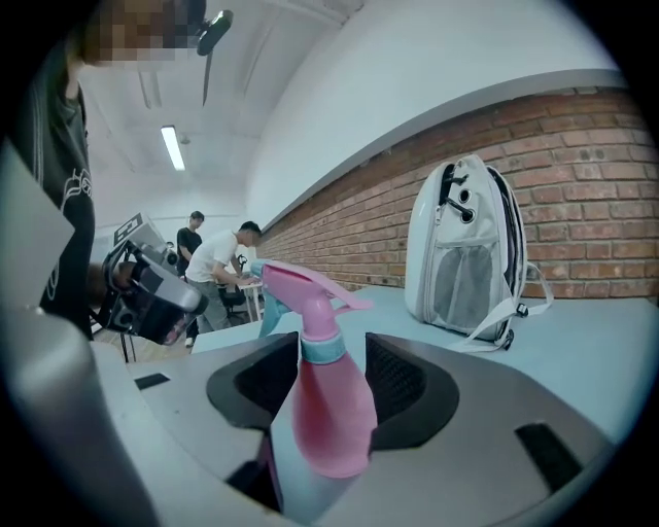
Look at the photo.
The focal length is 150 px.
Let me know the depth of the point at x=285, y=253. Tell me briefly.

1.905 metres or so.

Does the gap between the lens and the point at x=297, y=176 exceed 2 metres? Return a boolean.

false

From this vantage point, how far off is the point at x=449, y=175? Tell me briefly.

Depth: 0.284 metres.

Order the point at x=466, y=197 and the point at x=359, y=247 by distance to the camera: which is closest? Tell me briefly.

Pretty sure it's the point at x=466, y=197.

